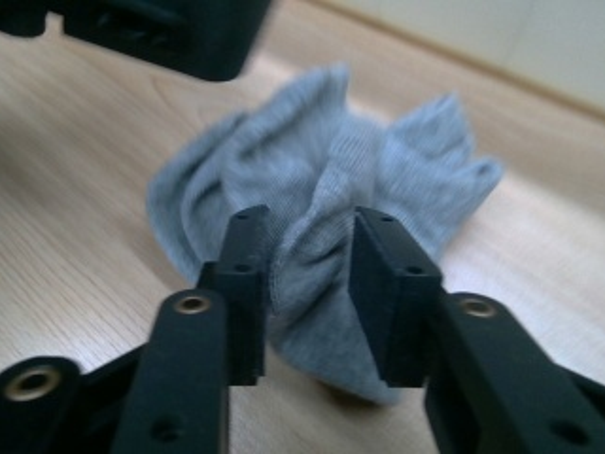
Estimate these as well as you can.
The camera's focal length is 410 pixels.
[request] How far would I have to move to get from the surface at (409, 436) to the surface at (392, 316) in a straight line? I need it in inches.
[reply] ~2.3 in
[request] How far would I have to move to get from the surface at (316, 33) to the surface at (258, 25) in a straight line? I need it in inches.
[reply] ~4.8 in
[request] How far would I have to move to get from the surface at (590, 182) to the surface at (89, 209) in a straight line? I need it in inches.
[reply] ~7.0 in
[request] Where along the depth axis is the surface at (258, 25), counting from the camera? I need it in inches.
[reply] I'd say 3.2 in.
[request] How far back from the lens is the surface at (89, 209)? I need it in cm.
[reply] Roughly 14.8 cm.
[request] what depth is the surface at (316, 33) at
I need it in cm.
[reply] The surface at (316, 33) sits about 19.0 cm away.
